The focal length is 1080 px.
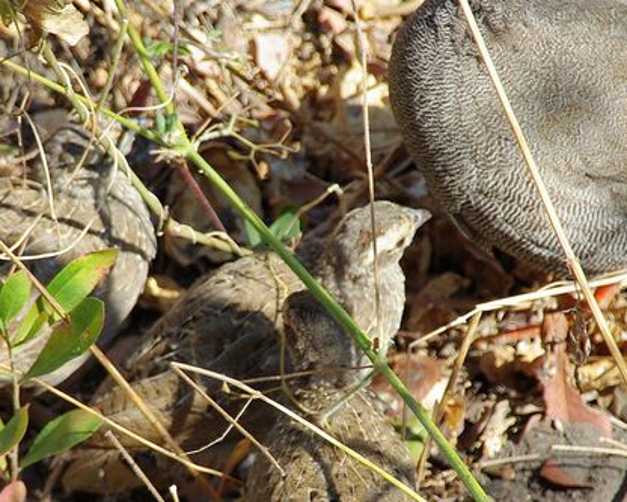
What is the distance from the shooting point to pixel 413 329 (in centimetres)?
459

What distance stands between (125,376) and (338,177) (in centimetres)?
145

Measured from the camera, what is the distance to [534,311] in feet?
14.8

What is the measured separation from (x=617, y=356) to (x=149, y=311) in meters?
2.58

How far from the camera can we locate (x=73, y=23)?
3.12 meters

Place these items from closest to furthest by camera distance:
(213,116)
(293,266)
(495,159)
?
(293,266)
(495,159)
(213,116)

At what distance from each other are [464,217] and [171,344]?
1.23 m

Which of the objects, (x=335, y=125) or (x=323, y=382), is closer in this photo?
(x=323, y=382)

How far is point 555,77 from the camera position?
400 cm

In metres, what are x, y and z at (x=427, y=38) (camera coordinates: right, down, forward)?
(0.42, -0.78, 4.02)

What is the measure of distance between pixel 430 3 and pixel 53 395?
2.12 m

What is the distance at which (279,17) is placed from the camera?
5402mm

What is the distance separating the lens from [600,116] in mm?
3971

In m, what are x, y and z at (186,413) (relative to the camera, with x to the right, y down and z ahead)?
(-0.47, 0.60, 3.98)

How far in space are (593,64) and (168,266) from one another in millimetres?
2070

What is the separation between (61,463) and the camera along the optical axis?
406cm

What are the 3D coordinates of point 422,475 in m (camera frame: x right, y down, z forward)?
(0.41, 0.84, 3.99)

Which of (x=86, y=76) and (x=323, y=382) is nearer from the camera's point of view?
(x=323, y=382)

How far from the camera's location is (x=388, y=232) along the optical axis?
158 inches

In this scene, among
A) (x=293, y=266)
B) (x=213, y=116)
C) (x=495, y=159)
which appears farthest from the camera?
(x=213, y=116)

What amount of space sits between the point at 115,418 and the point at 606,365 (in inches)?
78.8

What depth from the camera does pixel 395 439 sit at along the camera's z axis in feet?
12.3

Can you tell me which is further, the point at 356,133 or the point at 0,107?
the point at 356,133
